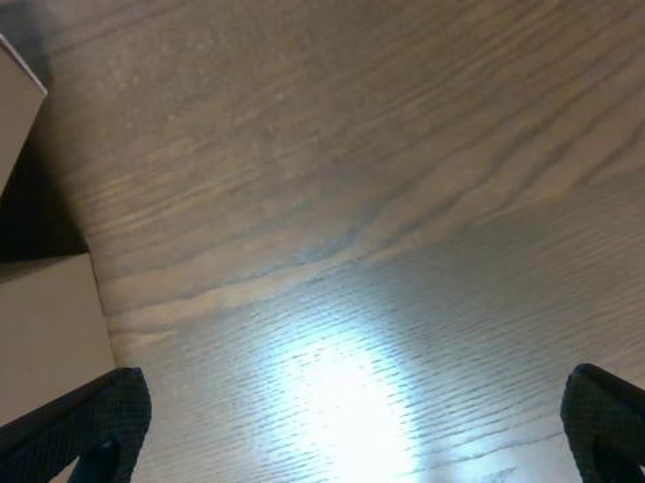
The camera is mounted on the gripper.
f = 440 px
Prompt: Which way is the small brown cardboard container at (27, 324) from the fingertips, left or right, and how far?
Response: Left by 18 cm.

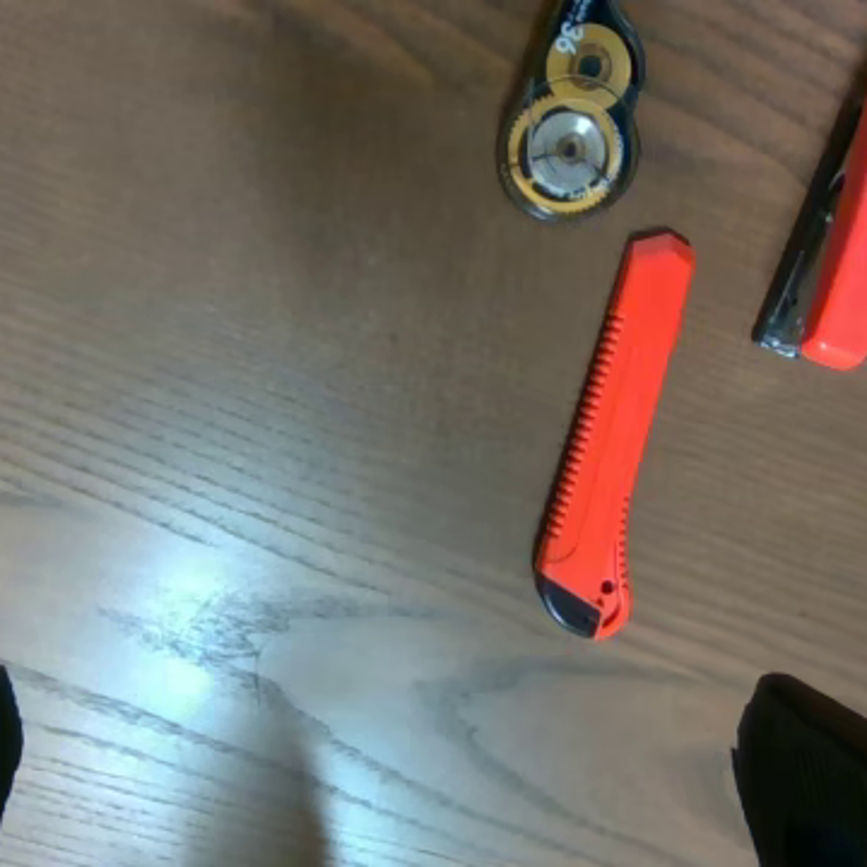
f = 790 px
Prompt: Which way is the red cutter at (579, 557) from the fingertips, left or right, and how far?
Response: Right by 7 cm.

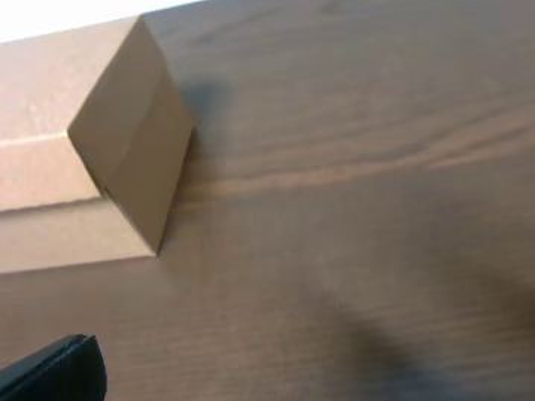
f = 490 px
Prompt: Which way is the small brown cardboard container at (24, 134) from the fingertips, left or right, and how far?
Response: Left by 15 cm.

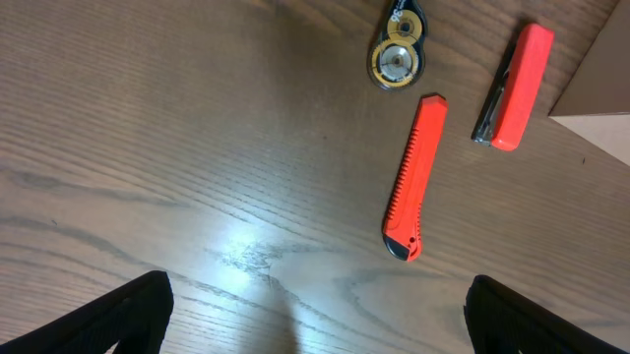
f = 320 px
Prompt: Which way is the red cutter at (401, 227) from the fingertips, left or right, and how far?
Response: Right by 7 cm.

